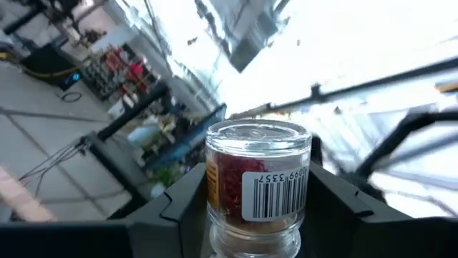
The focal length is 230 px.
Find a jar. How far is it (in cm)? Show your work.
Pixel: (258, 149)
Opposite edges: (208, 188), (305, 188)
Size in the image = 305 - 208 = 97 px
Actual size ≈ 3.5 cm
Depth = focal length × actual size / size in the image = 230 × 3.5 / 97 = 8.3 cm
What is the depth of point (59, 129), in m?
3.173
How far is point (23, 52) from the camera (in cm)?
365.6
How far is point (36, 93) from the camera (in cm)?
336.6
